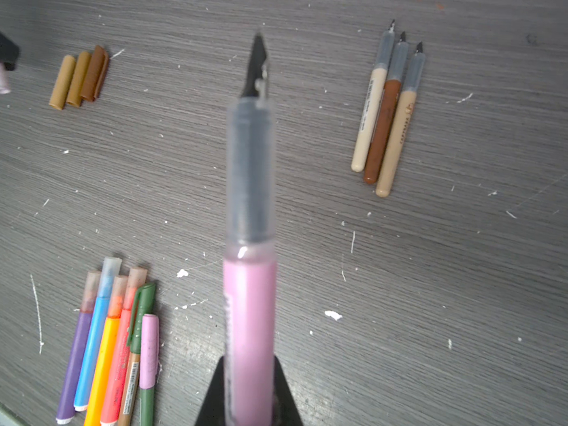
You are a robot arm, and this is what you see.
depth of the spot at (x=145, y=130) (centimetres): 27
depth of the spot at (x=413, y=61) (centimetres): 23
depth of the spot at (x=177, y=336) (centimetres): 24
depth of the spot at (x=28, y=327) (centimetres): 26
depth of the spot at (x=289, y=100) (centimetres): 26
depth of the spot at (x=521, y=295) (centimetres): 21
